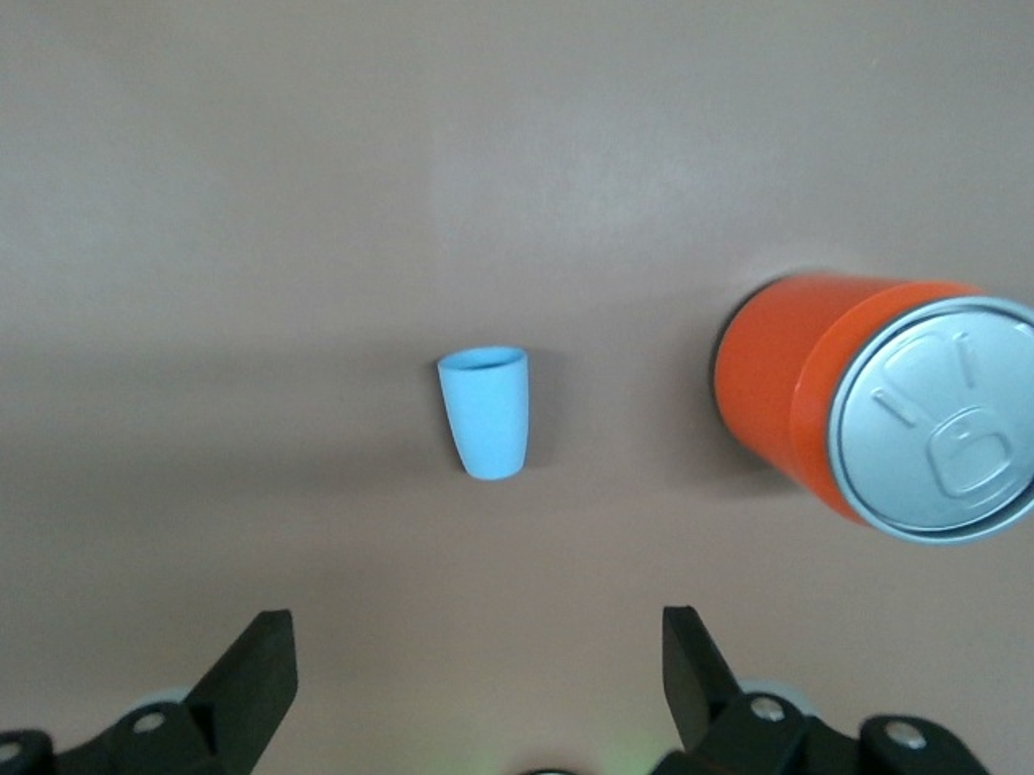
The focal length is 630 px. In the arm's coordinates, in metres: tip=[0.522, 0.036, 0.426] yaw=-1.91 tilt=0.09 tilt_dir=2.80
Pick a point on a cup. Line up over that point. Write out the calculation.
Cup: pixel (840, 414)
Where the gripper would land: (503, 373)
Error right in the picture ~ 0.217 m
Error up in the picture ~ -0.006 m
Picture right, in the arm's axes = (cos(yaw), sin(yaw)) = (cos(-1.91), sin(-1.91)) = (-0.333, -0.943)
Picture up, in the arm's axes = (-sin(yaw), cos(yaw)) = (0.943, -0.333)
Move = error right * picture right + error up * picture up = 0.217 * (-0.333, -0.943) + (-0.006) * (0.943, -0.333) = (-0.078, -0.203) m
Target = tip + move = (0.522, 0.036) + (-0.078, -0.203) = (0.444, -0.167) m
Distance to move = sqrt((-0.078)**2 + (-0.203)**2) = 0.217 m
Lined up before moving (within 0.02 m)? 0.217 >= 0.02, so no
